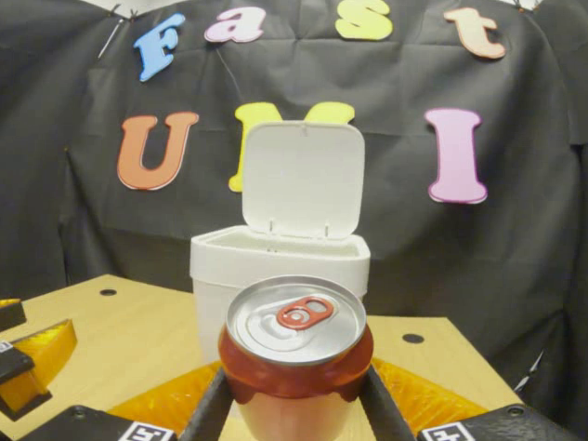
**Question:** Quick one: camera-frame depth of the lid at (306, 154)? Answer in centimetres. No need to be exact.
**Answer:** Roughly 45 cm from the viewpoint.

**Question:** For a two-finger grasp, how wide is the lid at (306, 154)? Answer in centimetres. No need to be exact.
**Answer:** Looks like 19 cm.

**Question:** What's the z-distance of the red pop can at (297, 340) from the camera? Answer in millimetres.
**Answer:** Estimated at 105 mm.

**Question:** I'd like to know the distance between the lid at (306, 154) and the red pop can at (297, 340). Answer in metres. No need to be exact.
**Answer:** Somewhere around 0.39 m.

